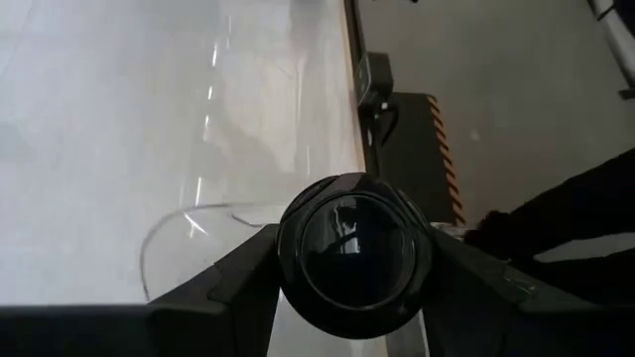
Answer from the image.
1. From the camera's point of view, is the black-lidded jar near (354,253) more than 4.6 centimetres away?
yes
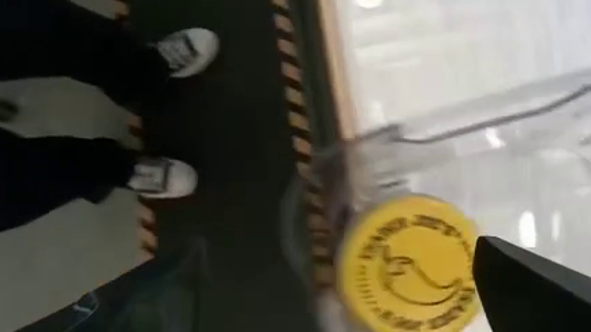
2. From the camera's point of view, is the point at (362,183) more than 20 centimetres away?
yes
